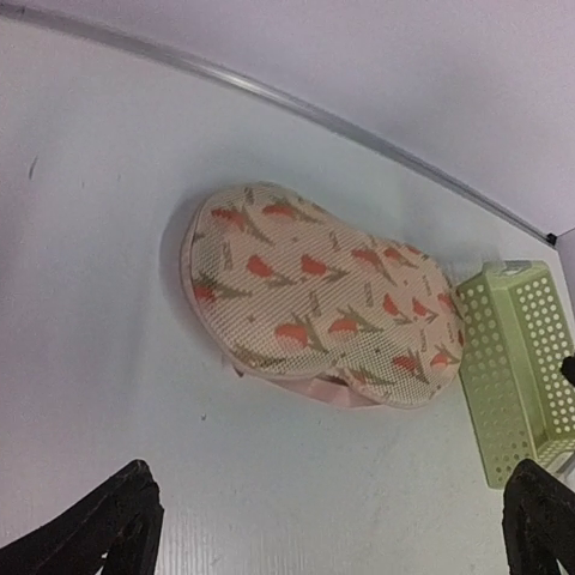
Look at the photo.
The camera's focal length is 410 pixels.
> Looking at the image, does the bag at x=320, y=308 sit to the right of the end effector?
No
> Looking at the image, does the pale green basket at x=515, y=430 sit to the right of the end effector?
Yes
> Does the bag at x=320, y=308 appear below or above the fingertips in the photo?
Above
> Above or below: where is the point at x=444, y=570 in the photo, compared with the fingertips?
Below
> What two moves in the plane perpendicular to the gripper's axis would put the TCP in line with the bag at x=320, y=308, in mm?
Left by 11 mm, then down by 67 mm
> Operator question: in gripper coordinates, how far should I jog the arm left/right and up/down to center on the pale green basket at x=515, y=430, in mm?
Right by 208 mm, then down by 249 mm
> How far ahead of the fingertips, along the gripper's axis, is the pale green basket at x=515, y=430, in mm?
245 mm
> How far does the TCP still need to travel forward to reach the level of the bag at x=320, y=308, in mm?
215 mm
